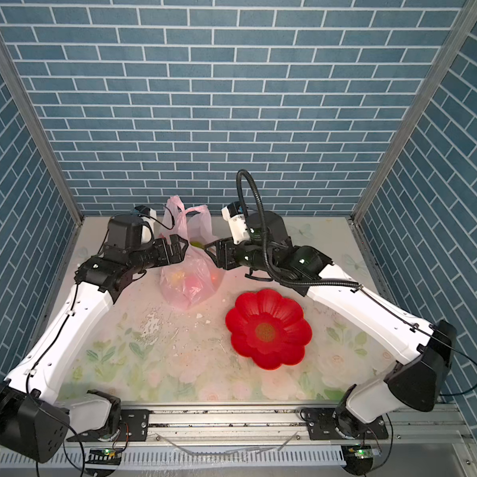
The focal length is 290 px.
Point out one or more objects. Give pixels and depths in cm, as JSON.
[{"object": "red flower-shaped plate", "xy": [270, 329], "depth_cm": 92.3}, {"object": "aluminium base rail", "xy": [235, 441], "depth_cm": 73.6}]
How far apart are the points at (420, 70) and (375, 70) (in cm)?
12.8
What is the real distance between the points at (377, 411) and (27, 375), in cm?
63.5
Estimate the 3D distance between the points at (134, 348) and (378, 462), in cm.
68.7
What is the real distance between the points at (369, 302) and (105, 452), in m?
0.72
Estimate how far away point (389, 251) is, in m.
1.07
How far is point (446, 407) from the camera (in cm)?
80.4
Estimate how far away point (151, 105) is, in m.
0.91
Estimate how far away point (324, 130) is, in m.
0.97
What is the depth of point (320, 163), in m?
1.07
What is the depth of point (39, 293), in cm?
99.6
